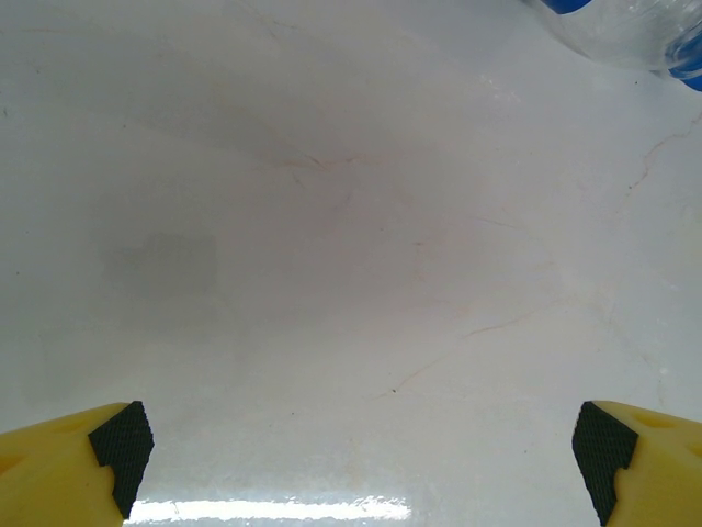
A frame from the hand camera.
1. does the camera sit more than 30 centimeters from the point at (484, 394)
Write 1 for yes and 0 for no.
0
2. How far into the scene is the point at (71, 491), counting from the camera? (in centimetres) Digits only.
7.1
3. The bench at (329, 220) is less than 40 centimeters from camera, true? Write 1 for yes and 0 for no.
1
